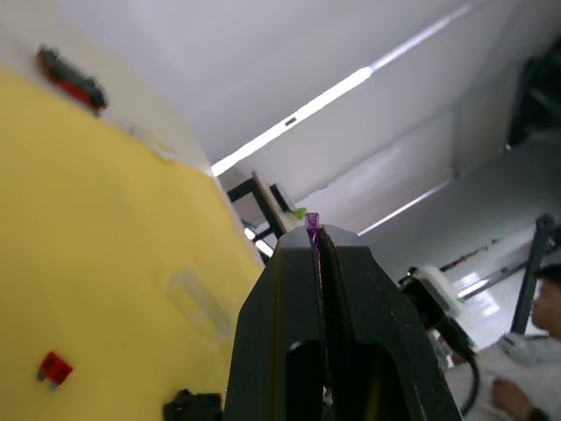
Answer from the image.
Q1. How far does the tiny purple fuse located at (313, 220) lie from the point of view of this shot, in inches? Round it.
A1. 4

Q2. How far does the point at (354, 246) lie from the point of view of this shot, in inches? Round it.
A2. 3

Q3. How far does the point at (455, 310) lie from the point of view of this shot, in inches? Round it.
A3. 11

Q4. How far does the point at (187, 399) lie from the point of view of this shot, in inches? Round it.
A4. 11

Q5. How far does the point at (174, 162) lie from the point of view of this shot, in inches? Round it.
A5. 28

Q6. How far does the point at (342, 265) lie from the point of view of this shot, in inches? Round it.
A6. 3

